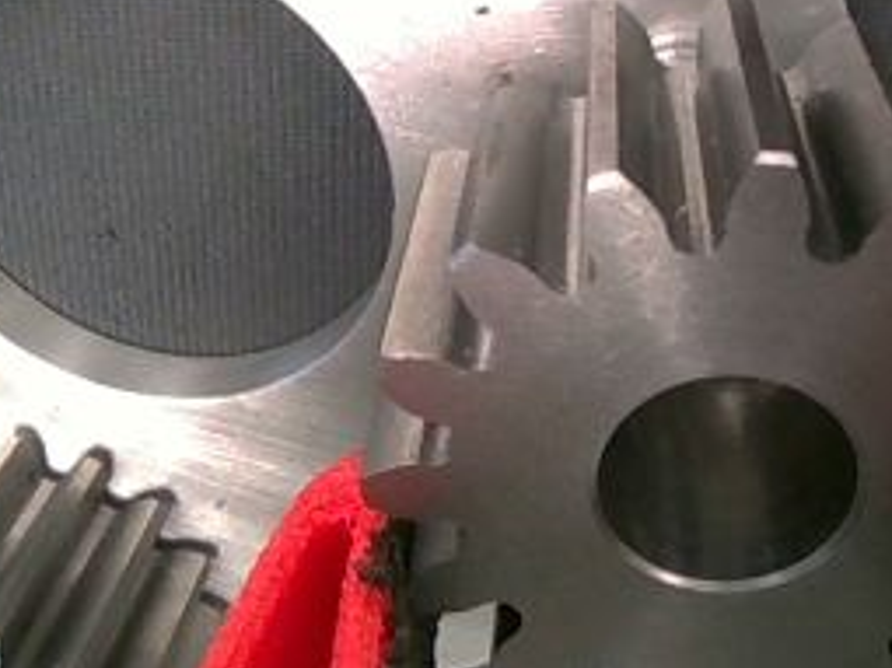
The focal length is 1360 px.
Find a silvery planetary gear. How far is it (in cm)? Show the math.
Pixel: (697, 428)
Opposite edges: (490, 112), (889, 639)
Size in pixels = √((889 - 490)² + (639 - 112)²) = 661 px
True size ≈ 4.0 cm
Distance = focal length · true size / size in pixels = 1360 · 4.0 / 661 = 8.2 cm
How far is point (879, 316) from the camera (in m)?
0.071
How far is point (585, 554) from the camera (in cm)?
7.9
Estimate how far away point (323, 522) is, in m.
0.080
